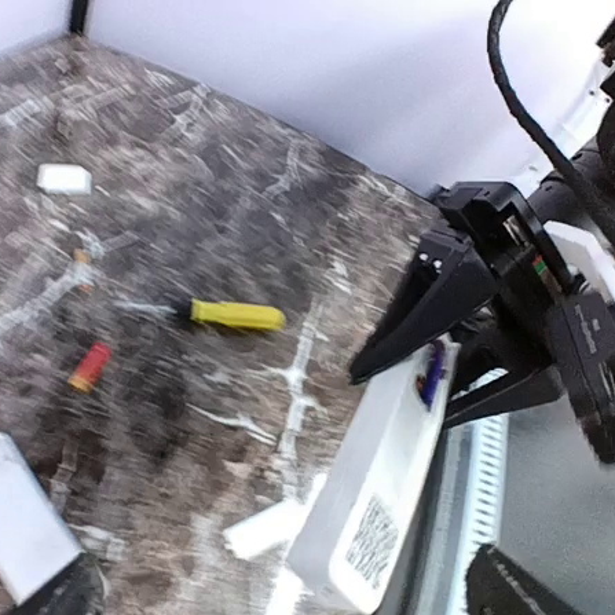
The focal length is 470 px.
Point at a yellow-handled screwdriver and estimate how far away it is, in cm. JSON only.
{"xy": [237, 315], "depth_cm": 41.1}
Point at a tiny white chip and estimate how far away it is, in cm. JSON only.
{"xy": [57, 178], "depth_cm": 44.4}
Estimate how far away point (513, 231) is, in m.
0.163
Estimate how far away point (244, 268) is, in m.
0.466
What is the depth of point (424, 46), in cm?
58.5
